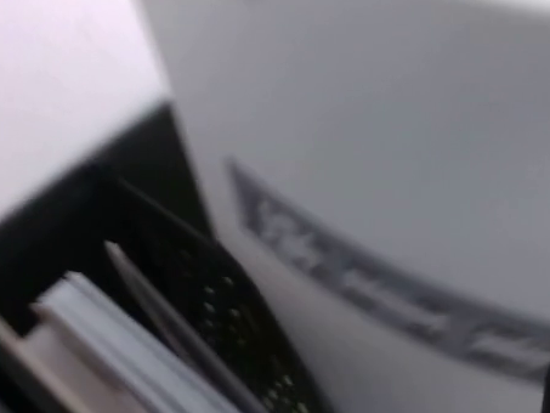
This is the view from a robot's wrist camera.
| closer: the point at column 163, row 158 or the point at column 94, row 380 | The point at column 94, row 380 |
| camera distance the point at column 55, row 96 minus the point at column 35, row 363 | 82 mm |
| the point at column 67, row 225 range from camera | 344 mm |
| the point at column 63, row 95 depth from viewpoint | 327 mm |
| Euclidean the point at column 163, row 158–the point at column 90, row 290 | 98 mm |
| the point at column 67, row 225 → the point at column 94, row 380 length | 96 mm |
